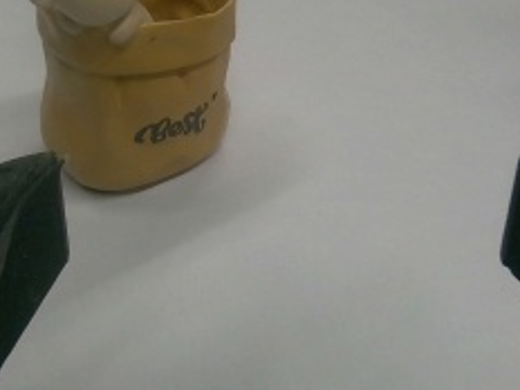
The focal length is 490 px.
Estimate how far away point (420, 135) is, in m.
0.265
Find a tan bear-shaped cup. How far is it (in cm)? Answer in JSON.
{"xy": [133, 12], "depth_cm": 16.3}
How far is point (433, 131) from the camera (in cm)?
27.0
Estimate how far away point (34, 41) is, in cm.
30.2
